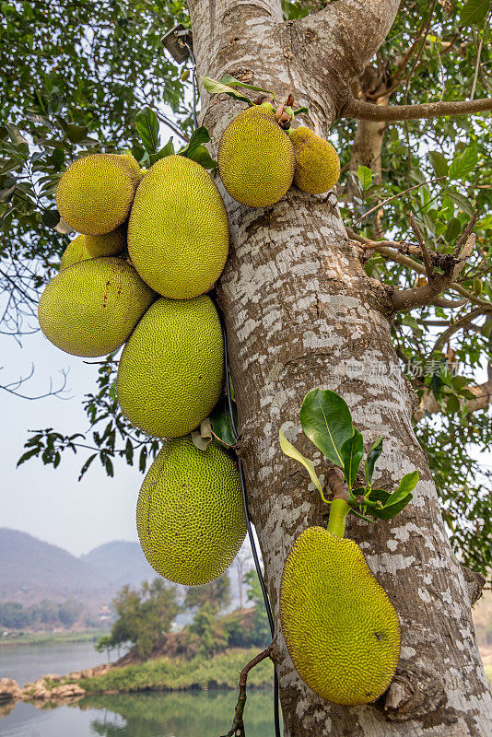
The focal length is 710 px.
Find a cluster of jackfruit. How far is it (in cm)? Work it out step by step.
Position in the image: (159, 338)
Endpoints: (119, 157), (204, 581)
Span in the image = √((204 − 119)² + (581 − 157)²) = 432 px
True span ≈ 100.6 cm
Depth = focal length × true span / span in the image = 710 × 100.6 / 432 = 165.3 cm
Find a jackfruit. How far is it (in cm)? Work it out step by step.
Position in the image: (337, 619)
Endpoints: (310, 527), (363, 702)
Span in the image = √((363 − 310)² + (702 − 527)²) = 183 px
True span ≈ 32.4 cm
Depth = focal length × true span / span in the image = 710 × 32.4 / 183 = 125.7 cm
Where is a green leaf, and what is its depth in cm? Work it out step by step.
Position in the image: (326, 422)
Endpoints: (316, 389), (341, 467)
Span in the image = √((341 − 316)² + (467 − 389)²) = 82 px
True span ≈ 16.0 cm
Depth = focal length × true span / span in the image = 710 × 16.0 / 82 = 138.5 cm
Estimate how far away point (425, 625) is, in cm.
131.0
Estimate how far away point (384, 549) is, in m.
1.350
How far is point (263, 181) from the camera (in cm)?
157.1
